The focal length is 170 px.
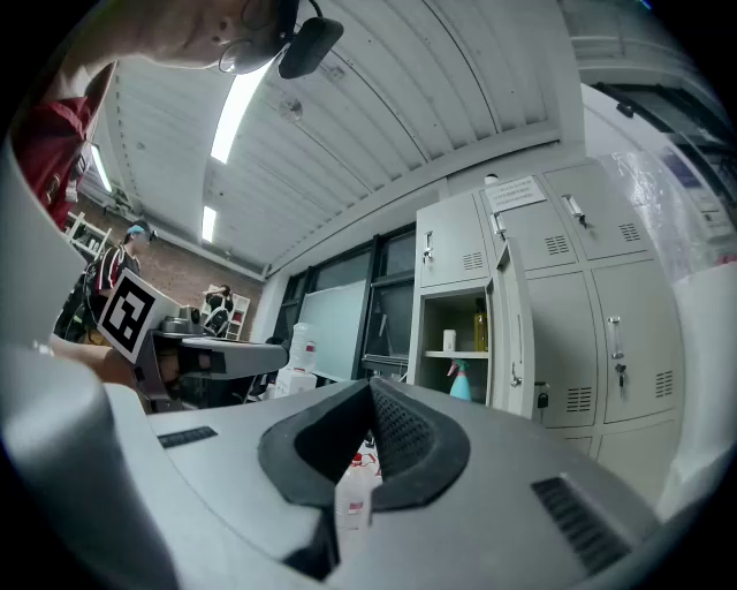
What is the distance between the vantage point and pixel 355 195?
2.032 metres

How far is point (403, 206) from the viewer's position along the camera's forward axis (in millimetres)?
1742

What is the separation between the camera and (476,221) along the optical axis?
1.996 ft

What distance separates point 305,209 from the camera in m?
2.298

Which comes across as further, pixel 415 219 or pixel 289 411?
pixel 415 219

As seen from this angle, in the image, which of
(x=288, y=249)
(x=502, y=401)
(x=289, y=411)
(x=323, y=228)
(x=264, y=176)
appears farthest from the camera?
(x=288, y=249)

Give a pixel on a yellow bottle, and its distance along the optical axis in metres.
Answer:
(477, 332), 0.562 metres

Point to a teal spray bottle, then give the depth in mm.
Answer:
(460,379), 554 mm

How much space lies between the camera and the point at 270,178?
1.769m

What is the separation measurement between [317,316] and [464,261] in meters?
2.388

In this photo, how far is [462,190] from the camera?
126.3 centimetres

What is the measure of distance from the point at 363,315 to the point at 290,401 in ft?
5.760

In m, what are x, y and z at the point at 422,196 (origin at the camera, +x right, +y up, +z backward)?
(0.527, 0.970, -1.571)

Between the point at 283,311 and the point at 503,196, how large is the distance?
3.919 m

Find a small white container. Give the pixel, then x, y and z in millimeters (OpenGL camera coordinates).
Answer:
[450,340], at (302, -175, -599)

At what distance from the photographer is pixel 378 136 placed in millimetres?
1315

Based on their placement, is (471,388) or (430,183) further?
(430,183)

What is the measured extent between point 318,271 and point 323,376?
190.4 centimetres

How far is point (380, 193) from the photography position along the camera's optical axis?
1881 mm

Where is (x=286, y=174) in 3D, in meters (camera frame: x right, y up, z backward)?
(-1.002, 1.433, -1.740)
